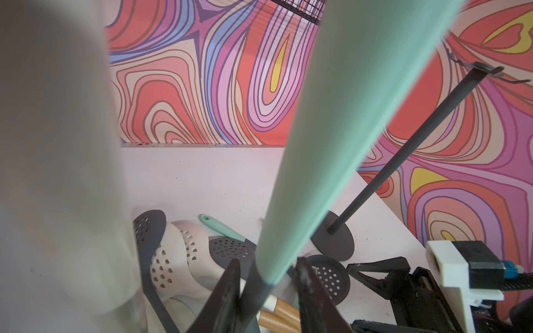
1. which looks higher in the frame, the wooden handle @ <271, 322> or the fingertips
The fingertips.
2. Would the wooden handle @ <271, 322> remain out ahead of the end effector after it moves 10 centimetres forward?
No.
